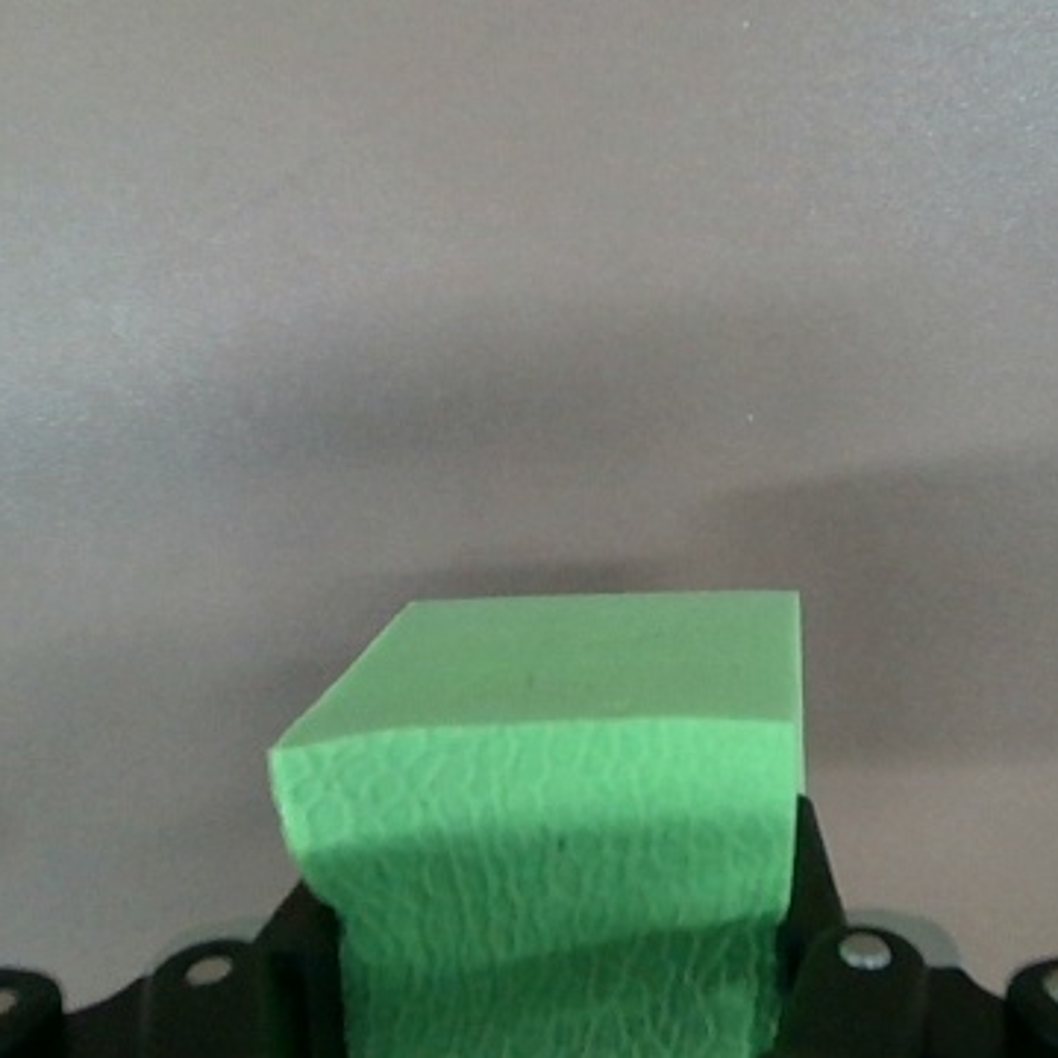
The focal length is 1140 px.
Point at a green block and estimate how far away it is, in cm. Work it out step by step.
Location: (536, 800)
Edge pixels: (298, 862), (789, 862)
Apparent span = 789 - 298 = 491 px
Physical span ≈ 5.4 cm
Depth = focal length × physical span / apparent span = 1140 × 5.4 / 491 = 12.5 cm
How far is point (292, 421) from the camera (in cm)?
24.8
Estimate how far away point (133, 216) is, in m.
0.244
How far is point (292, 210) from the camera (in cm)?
24.0
